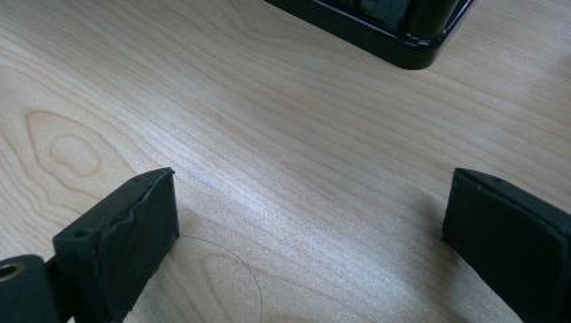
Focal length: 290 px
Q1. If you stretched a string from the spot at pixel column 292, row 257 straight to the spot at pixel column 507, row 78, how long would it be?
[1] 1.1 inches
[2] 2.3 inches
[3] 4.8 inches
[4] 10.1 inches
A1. [3] 4.8 inches

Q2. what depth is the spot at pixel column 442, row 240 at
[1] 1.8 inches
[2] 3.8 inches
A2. [2] 3.8 inches

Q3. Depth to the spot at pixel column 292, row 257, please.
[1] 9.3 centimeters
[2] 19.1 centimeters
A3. [1] 9.3 centimeters

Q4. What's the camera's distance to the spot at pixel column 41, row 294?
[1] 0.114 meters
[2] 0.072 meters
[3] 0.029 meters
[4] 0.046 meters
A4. [4] 0.046 meters

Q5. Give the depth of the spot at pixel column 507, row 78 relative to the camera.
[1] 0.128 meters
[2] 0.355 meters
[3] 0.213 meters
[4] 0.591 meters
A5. [1] 0.128 meters

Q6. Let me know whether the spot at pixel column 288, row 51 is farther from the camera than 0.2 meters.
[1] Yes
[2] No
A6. [2] No

